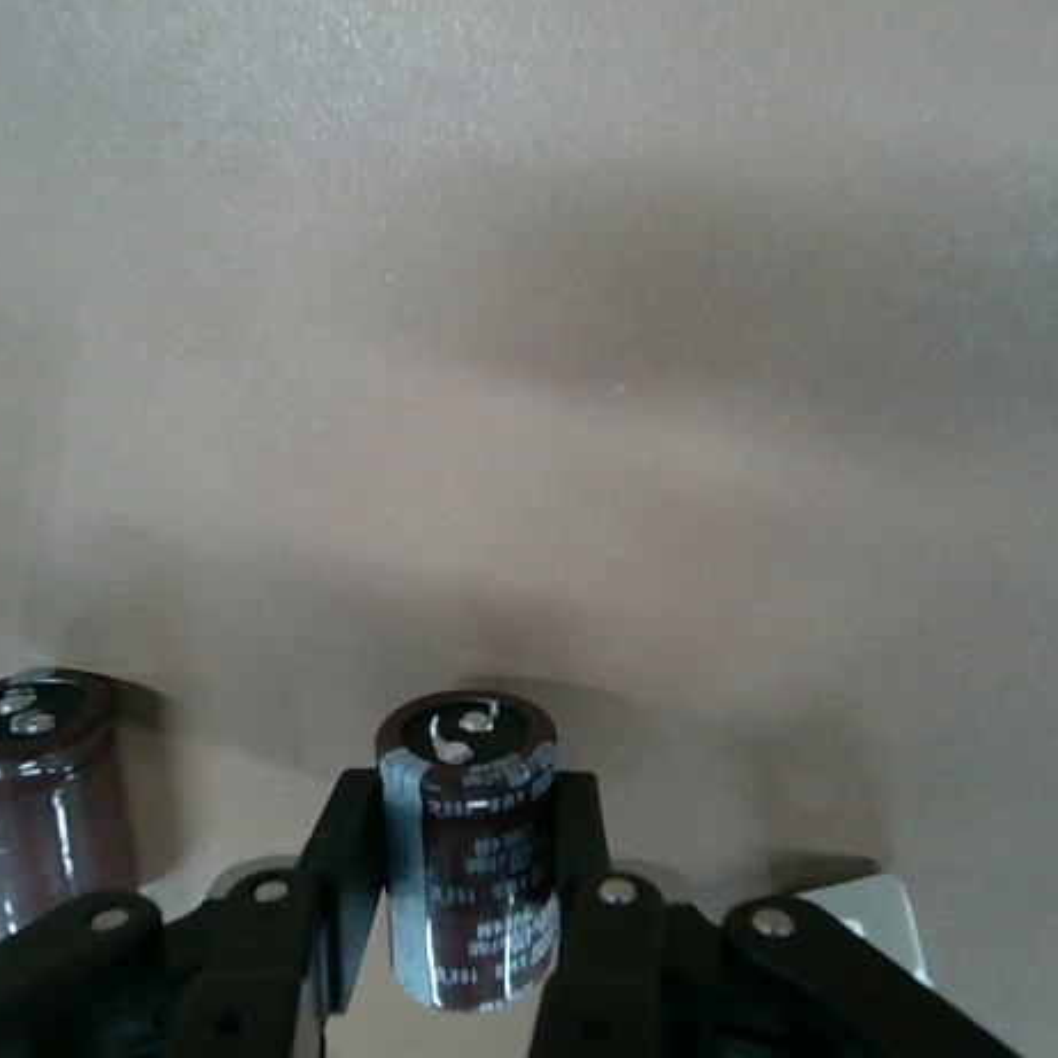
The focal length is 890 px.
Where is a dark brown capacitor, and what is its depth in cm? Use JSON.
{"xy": [471, 841], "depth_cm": 13.9}
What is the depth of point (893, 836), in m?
0.171
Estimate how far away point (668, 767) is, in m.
0.172
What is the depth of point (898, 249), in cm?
13.2
